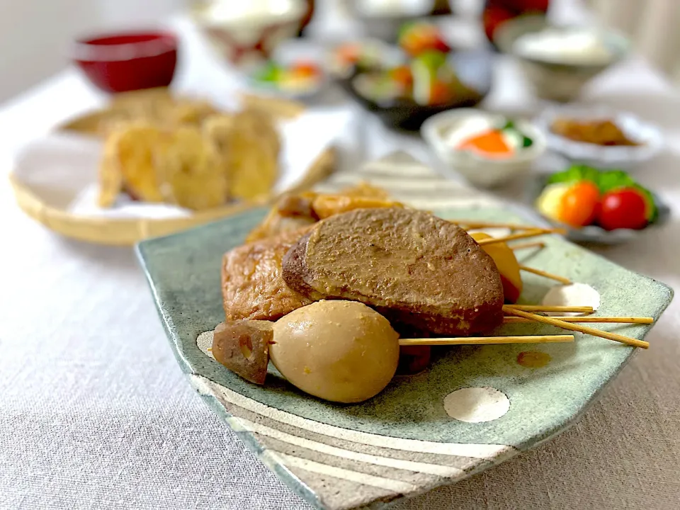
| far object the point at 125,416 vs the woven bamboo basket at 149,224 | The woven bamboo basket at 149,224. |
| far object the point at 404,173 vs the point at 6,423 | The point at 404,173. |
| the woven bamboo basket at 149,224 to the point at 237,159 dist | 10.8 cm. |
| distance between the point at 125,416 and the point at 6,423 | 5.5 cm. |
